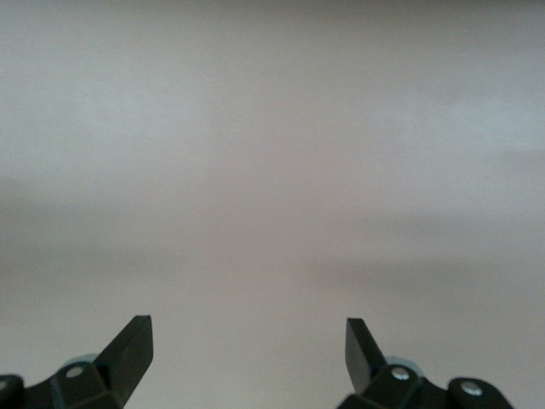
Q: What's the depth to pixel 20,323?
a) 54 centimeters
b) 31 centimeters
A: a
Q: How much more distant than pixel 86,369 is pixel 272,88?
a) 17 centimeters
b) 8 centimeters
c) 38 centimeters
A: c
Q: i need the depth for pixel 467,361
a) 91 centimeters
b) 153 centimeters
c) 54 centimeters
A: c
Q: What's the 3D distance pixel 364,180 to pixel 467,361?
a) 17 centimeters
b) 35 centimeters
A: b
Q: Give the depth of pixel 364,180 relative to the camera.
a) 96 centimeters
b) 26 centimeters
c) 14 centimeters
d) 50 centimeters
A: d
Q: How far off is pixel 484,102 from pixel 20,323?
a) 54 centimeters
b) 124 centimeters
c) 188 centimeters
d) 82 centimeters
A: d
